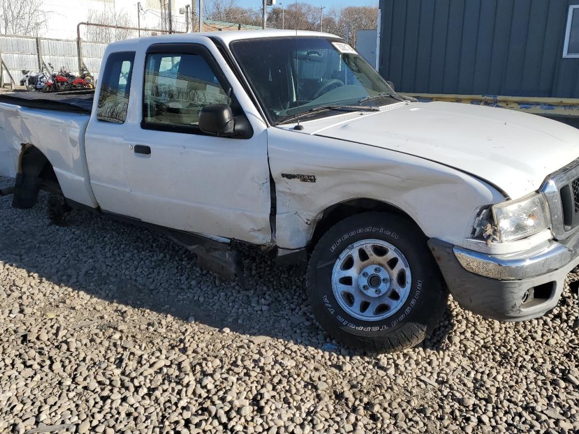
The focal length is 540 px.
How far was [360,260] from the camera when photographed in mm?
3321

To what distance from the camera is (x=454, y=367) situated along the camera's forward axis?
10.6ft

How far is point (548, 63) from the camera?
1084 cm

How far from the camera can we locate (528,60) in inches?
431

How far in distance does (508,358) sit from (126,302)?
2.72m

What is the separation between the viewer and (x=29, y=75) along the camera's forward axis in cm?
2068

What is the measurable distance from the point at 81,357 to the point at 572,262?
9.80ft

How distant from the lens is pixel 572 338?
3.50 m

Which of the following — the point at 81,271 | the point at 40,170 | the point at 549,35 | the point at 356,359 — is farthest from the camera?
the point at 549,35

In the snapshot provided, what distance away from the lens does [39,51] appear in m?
25.5

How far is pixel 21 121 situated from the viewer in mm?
5568

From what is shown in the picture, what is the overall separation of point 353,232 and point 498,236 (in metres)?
0.87

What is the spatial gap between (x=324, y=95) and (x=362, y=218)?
1.14 metres

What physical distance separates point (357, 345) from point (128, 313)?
1.72 m

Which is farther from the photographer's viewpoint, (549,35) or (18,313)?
(549,35)

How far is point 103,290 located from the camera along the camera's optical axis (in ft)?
14.3

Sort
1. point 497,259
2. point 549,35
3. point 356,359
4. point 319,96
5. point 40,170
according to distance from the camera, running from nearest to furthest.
point 497,259, point 356,359, point 319,96, point 40,170, point 549,35

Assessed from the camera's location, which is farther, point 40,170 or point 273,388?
point 40,170

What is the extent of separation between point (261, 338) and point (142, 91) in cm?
217

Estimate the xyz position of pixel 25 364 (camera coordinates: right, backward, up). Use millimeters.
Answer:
(-1610, -3321, -903)

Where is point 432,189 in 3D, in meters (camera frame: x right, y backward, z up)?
(0.77, -2.89, 0.15)

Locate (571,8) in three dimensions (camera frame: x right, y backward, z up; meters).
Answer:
(5.53, -10.41, 4.09)

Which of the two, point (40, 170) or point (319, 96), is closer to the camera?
point (319, 96)
